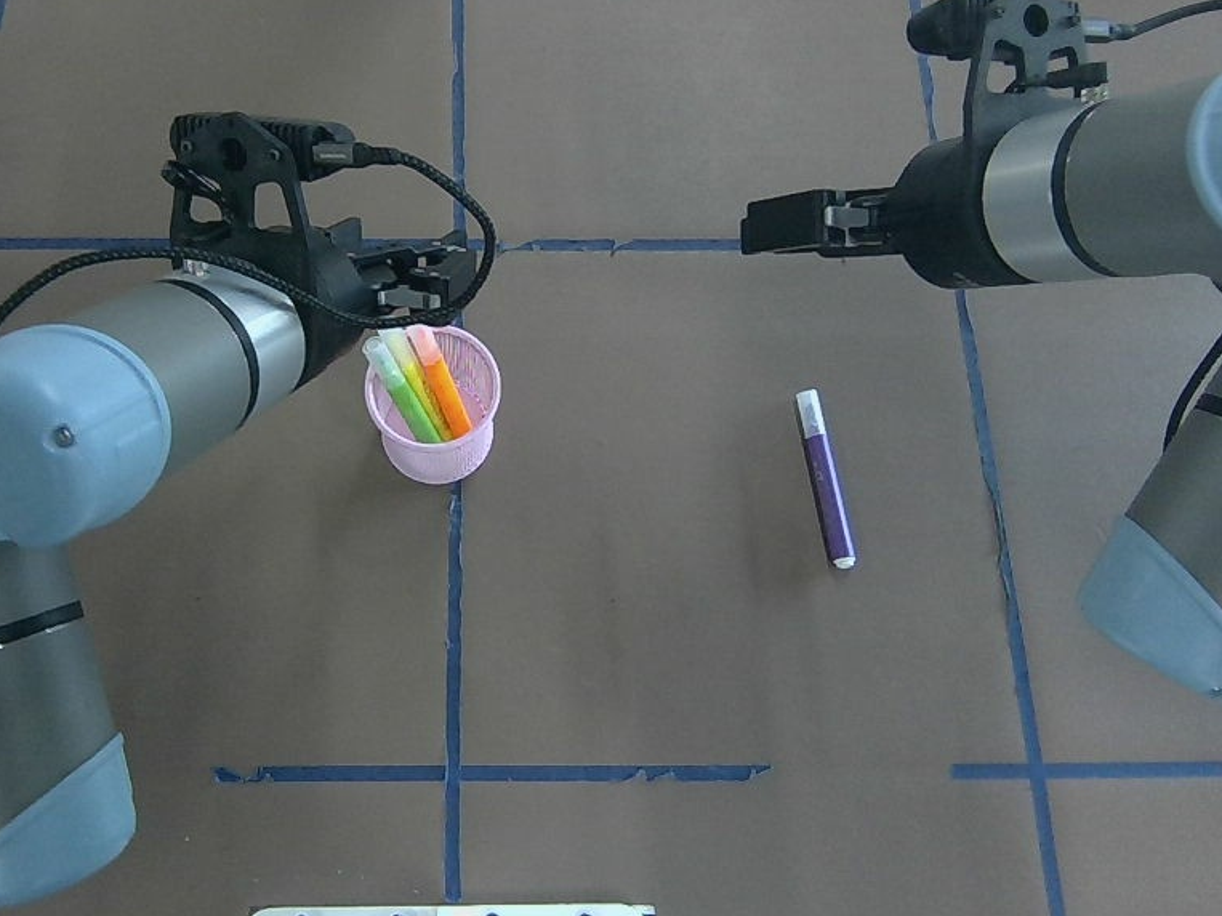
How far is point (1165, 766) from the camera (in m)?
0.76
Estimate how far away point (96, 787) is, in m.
0.47
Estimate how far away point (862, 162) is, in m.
0.93
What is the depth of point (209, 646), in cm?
78.6
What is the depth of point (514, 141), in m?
0.93
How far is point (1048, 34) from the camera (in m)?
0.52
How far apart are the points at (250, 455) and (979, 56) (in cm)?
55.2
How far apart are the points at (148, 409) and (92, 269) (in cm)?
51.5
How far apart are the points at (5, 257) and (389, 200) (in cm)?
30.8
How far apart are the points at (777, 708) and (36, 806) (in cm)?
50.5
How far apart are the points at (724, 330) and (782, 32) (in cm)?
29.3
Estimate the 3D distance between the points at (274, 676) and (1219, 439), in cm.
57.8
